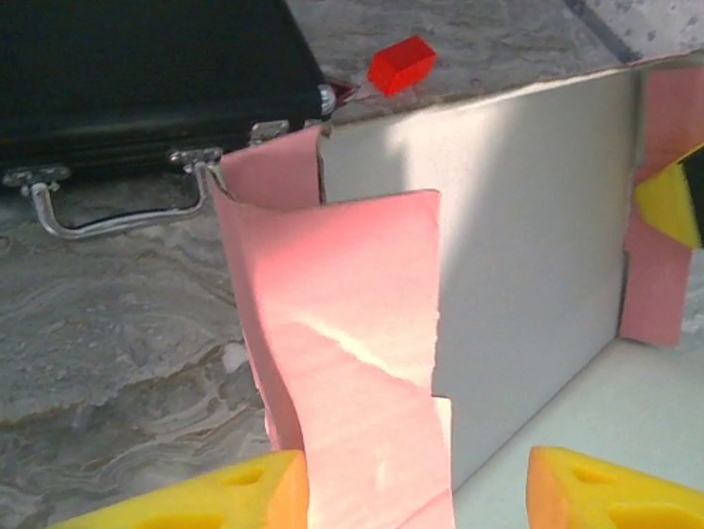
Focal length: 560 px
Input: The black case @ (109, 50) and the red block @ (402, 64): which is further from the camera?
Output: From the camera's viewpoint, the farther of the black case @ (109, 50) and the red block @ (402, 64) is the red block.
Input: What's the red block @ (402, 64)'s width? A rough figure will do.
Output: The red block @ (402, 64) has a width of 4 cm.
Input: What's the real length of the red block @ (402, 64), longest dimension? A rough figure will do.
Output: The length of the red block @ (402, 64) is about 7 cm.
